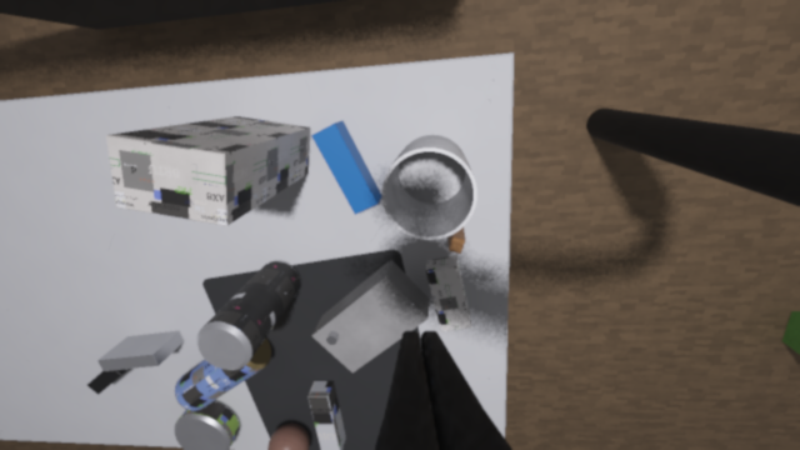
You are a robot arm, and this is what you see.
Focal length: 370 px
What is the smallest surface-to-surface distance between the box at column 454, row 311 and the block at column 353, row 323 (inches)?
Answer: 0.3 inches.
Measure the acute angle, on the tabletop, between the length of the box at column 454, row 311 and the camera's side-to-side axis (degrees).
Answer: 76 deg.
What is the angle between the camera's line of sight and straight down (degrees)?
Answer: 21 deg.
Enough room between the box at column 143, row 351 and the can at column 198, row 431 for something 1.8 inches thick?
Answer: Yes.
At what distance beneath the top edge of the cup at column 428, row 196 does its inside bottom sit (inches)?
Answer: 3.7 inches.
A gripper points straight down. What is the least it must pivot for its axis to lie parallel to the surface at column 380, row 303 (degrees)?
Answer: 90 deg.
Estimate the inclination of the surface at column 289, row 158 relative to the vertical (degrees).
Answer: 0 deg.
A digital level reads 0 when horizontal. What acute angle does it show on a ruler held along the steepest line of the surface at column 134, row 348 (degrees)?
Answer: 90 deg.
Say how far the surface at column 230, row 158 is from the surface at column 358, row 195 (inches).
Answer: 6.0 inches.
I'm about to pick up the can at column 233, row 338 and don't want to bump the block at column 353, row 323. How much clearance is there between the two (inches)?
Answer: 1.7 inches.
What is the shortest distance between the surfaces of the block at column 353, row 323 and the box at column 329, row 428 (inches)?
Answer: 2.7 inches.
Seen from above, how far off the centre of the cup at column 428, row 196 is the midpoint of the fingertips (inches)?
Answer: 0.6 inches.
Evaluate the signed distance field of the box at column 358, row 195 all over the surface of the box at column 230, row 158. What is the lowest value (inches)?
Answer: 0.4 inches.
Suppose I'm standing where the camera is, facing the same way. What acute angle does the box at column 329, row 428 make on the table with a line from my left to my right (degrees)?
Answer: 84 deg.
